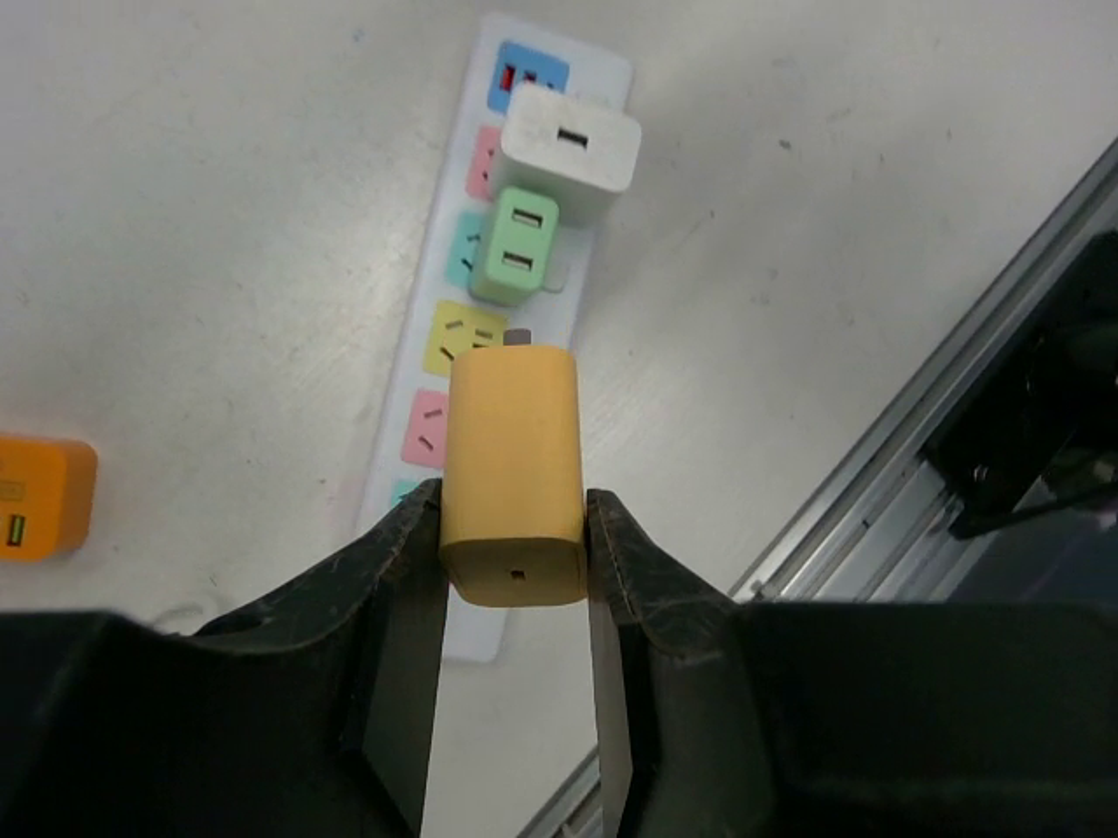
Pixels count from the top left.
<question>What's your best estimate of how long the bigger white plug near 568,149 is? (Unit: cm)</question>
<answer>5 cm.</answer>
